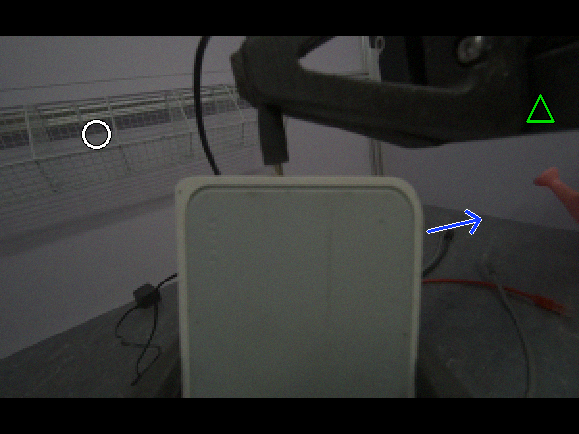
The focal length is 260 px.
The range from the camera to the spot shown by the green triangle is 0.070 meters.
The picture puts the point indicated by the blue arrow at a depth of 0.649 meters.
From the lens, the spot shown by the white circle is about 0.529 meters away.
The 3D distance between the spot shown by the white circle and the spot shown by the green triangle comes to 0.663 meters.
